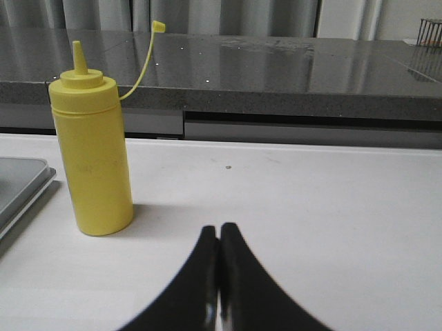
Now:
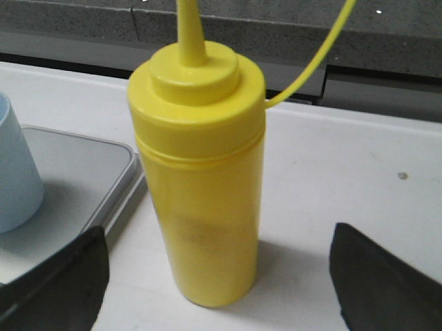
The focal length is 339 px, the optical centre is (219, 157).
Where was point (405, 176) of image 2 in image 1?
[230, 167]
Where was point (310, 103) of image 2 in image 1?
[176, 139]
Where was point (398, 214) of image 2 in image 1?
[222, 184]
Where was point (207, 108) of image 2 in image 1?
[86, 89]
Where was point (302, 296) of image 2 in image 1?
[161, 223]
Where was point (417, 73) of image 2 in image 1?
[231, 111]
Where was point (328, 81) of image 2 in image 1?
[185, 123]
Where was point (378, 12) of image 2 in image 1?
[207, 81]
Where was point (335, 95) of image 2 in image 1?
[192, 133]
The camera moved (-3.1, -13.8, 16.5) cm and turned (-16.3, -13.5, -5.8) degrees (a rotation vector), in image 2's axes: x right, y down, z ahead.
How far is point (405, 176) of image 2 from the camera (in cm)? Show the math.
Same point in image 1: (230, 167)
Lens distortion: small
Without the rotation = (230, 167) rotated by (16.3, 13.5, 5.8) degrees = (318, 72)
Disparity in y = 72 - 176 = -104 px
Pixels from centre = 72 - 157 = -85 px
Depth = (focal length * move down - pixels from centre * move ahead) / disparity = (339 * (-13.8) - (-85) * 16.5) / (-104) = (-4678.2 - (-1402.5)) / (-104) = -3275.7 / (-104) = 31.5 cm
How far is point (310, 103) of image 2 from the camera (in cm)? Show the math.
Same point in image 1: (176, 139)
Lens distortion: small
Without the rotation = (176, 139) rotated by (16.3, 13.5, 5.8) degrees = (264, 37)
Disparity in y = 37 - 103 = -66 px
Pixels from centre = 37 - 157 = -120 px
Depth = (focal length * move down - pixels from centre * move ahead) / disparity = (339 * (-13.8) - (-120) * 16.5) / (-66) = (-4678.2 - (-1980)) / (-66) = -2698.2 / (-66) = 40.9 cm
